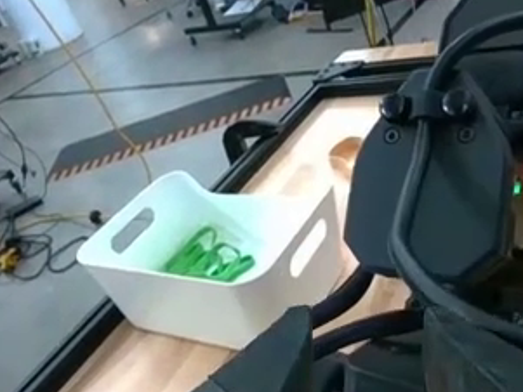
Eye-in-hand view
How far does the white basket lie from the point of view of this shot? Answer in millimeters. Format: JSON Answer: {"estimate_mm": 399}
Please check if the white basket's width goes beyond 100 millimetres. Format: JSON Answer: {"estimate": true}
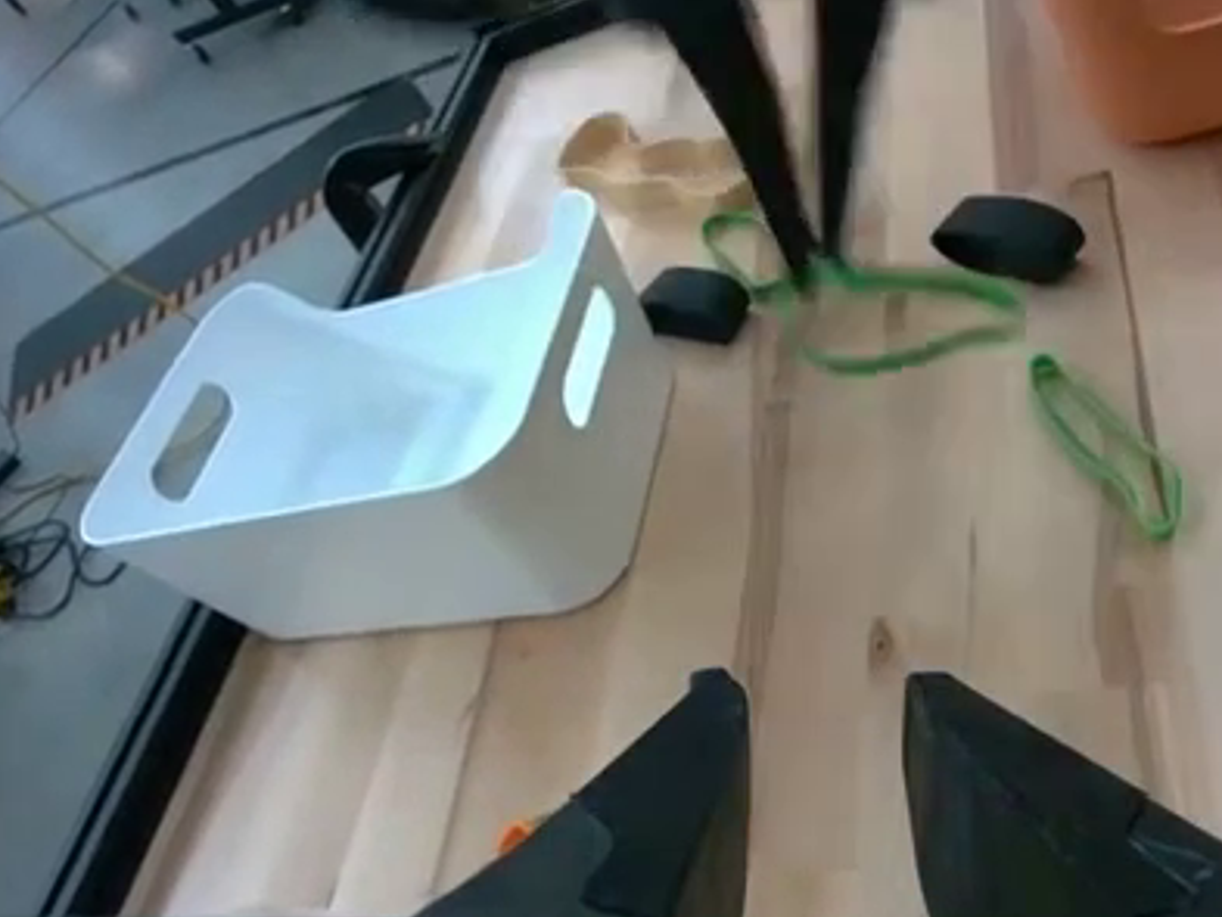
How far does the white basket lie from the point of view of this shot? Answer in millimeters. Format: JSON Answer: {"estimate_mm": 294}
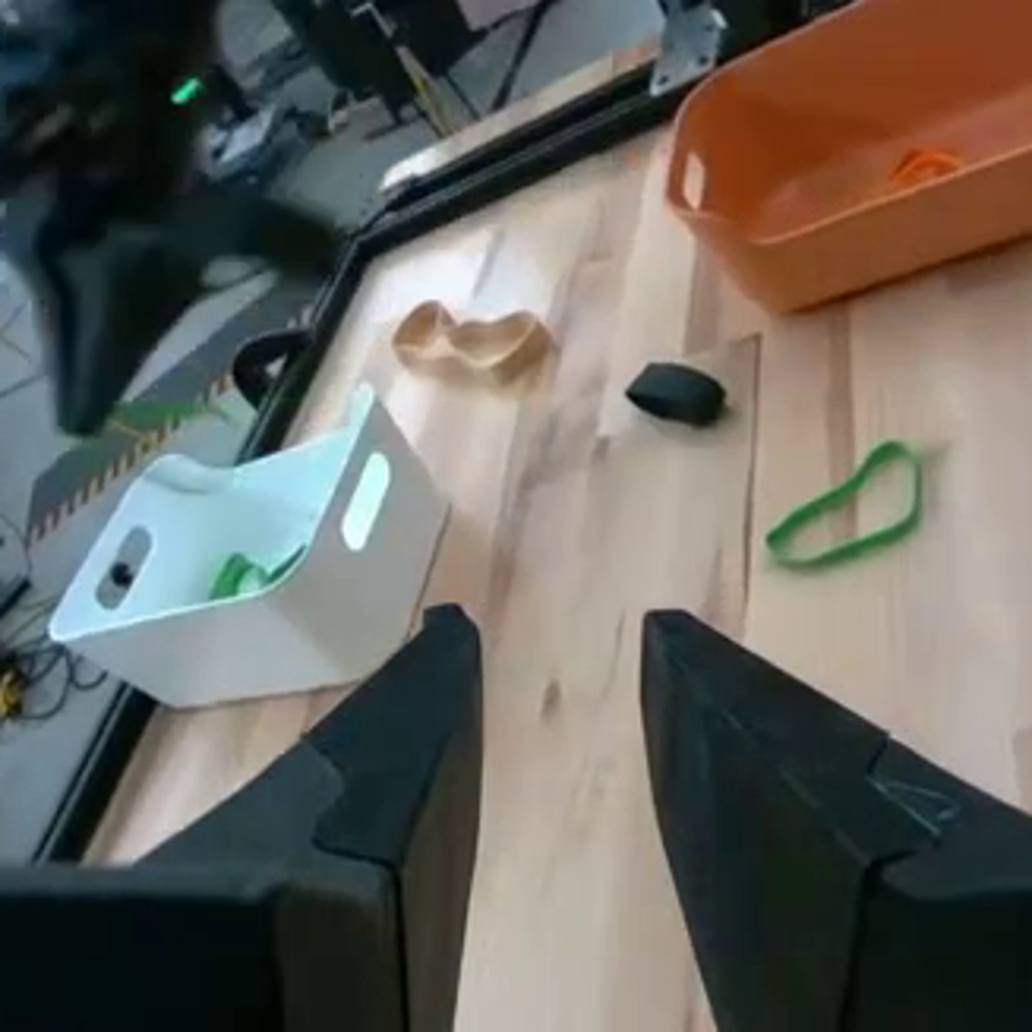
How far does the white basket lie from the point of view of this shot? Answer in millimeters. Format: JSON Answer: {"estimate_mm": 477}
